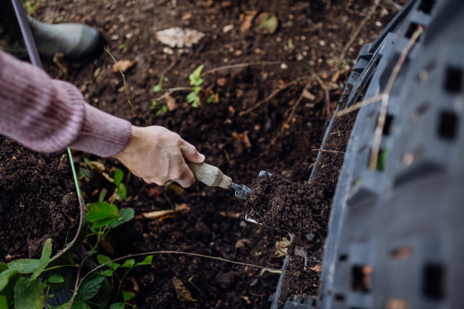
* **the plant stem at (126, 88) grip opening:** 0.3 centimeters
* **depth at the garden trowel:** 49.6 centimeters
